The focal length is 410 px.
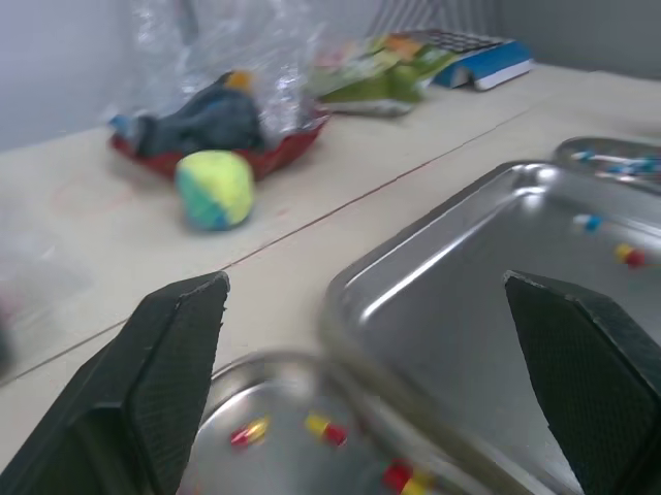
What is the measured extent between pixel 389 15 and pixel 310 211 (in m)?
0.789

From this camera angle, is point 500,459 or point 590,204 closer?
point 500,459

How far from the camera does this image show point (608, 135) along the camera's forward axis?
499 mm

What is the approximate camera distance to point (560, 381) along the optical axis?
7.8 cm

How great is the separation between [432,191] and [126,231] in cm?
28.9

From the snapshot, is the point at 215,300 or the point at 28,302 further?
the point at 28,302

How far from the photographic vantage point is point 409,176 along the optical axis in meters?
0.429

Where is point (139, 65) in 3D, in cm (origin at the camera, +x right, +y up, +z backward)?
(-20.3, 19.7, -42.1)

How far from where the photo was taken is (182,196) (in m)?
0.337

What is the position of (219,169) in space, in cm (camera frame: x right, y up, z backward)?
(-9.1, 6.7, -32.7)

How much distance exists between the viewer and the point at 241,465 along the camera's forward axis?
198 mm

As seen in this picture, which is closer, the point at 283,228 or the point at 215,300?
the point at 215,300

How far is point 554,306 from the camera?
8.0cm

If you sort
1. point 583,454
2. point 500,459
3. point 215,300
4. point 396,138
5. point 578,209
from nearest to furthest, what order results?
point 583,454
point 215,300
point 500,459
point 578,209
point 396,138

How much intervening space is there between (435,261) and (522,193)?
0.145 m

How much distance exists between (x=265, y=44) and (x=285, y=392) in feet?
1.476

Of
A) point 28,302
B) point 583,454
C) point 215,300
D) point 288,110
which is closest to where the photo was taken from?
point 583,454

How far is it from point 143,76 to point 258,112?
5.12 inches

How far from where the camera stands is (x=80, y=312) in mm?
282

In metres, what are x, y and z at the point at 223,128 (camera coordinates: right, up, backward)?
(-0.107, 0.122, -0.396)

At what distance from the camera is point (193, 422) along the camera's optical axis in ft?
0.259

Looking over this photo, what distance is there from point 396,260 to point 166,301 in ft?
0.780

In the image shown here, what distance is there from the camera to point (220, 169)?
1.074 ft
